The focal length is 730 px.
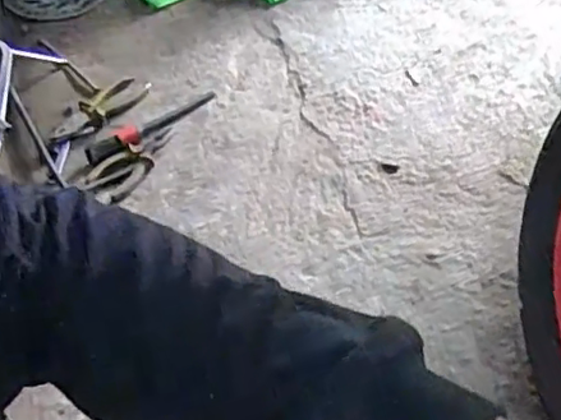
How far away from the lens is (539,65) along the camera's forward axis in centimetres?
119.5

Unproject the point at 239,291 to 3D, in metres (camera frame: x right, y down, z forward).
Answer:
(-0.018, 0.035, 0.325)

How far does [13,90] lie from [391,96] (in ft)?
1.875

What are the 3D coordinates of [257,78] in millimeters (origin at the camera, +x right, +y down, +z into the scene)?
(-36, -214, 1175)

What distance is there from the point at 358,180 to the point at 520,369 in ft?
1.077

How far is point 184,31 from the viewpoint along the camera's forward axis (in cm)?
122.7

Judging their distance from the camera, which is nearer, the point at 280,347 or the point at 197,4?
the point at 280,347

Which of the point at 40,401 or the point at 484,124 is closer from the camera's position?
the point at 40,401

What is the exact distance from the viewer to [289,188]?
3.293ft

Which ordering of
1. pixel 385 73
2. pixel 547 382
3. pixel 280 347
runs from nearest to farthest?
pixel 280 347 → pixel 547 382 → pixel 385 73

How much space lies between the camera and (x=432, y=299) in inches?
35.49

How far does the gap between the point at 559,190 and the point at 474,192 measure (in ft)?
0.845

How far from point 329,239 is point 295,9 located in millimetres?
510

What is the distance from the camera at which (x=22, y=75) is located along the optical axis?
3.718 feet

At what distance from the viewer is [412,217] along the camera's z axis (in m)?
0.975

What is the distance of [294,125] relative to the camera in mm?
1095

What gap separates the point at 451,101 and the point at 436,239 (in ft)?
0.908

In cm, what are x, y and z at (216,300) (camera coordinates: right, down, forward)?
(-2.8, 3.9, 32.5)

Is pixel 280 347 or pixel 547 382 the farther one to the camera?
pixel 547 382

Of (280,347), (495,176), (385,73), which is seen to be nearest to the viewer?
(280,347)

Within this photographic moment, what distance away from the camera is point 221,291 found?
0.327 m

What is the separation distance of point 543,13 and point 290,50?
1.555 ft

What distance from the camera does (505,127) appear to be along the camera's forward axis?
3.569 ft
